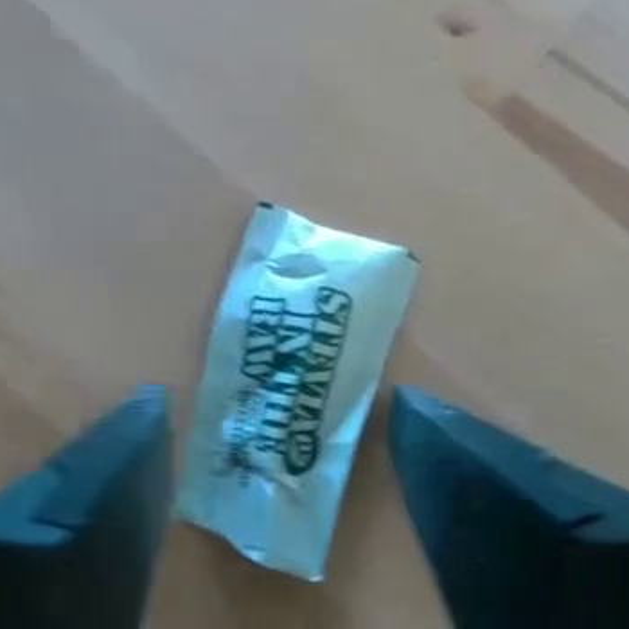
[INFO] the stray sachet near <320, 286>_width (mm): 26
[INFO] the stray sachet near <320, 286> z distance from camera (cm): 9.1
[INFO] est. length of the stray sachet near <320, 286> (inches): 2.0
